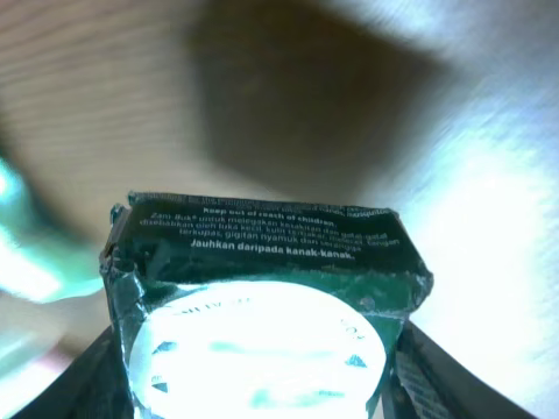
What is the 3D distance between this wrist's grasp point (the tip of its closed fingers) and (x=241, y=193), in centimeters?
5.7

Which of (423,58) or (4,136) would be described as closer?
(423,58)

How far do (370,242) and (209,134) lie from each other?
0.065 metres

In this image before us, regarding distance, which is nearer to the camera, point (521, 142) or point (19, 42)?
point (521, 142)

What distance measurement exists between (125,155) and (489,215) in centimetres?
12.1

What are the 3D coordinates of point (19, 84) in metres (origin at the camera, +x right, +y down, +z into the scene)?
(-0.093, -0.045, 0.125)

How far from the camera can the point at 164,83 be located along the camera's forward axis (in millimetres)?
105

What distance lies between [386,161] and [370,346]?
0.051 metres

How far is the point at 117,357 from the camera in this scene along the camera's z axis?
0.069 m

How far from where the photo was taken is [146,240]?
0.208 ft

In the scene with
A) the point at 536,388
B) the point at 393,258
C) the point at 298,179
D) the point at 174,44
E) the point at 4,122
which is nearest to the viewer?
the point at 393,258

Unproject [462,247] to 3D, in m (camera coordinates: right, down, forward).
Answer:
(0.056, 0.012, 0.122)

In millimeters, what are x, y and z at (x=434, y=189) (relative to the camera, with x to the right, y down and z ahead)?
(42, -6, 107)

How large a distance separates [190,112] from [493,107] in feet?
0.252

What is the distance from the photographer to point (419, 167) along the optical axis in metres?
0.102

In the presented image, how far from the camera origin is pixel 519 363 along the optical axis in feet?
0.550

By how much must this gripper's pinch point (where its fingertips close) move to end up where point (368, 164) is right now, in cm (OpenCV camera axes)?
(3.4, -4.7, 1.2)

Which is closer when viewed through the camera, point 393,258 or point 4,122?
point 393,258

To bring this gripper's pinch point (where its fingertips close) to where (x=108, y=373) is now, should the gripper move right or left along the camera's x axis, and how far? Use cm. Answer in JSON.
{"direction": "left", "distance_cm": 2.1}

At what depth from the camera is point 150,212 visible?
71 mm

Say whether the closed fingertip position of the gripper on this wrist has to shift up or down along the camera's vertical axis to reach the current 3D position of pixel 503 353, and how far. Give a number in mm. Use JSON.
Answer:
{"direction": "down", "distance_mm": 25}

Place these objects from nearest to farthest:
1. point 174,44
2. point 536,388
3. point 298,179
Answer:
point 174,44, point 298,179, point 536,388

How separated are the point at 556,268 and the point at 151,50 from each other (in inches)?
5.08

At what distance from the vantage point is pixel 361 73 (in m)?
0.086

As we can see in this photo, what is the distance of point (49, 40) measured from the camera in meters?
0.104

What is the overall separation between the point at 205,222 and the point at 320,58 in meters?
0.046

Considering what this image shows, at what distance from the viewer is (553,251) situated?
0.111 metres
